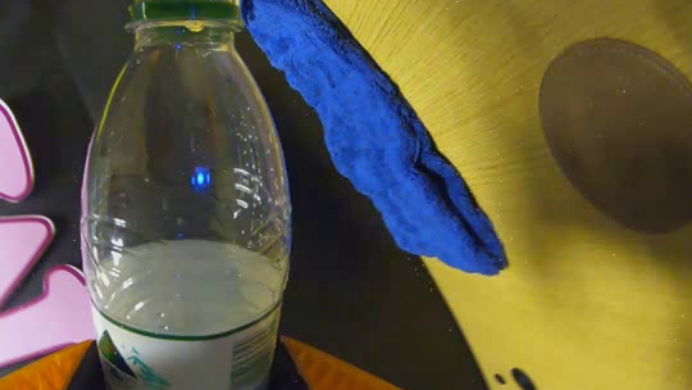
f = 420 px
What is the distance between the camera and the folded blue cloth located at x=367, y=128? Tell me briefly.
Around 0.330m.
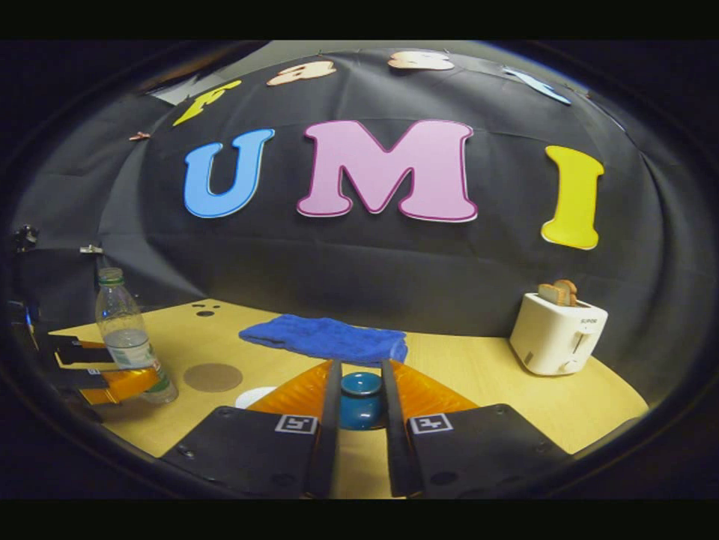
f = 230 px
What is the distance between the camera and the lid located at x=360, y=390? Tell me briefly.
Around 0.109m.
